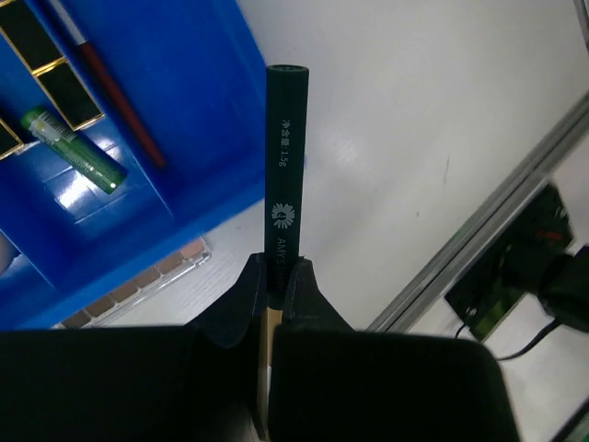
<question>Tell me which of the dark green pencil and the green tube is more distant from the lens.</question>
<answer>The green tube</answer>
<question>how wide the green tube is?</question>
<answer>21 mm</answer>
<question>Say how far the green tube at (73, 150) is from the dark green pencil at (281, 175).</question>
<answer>189 mm</answer>
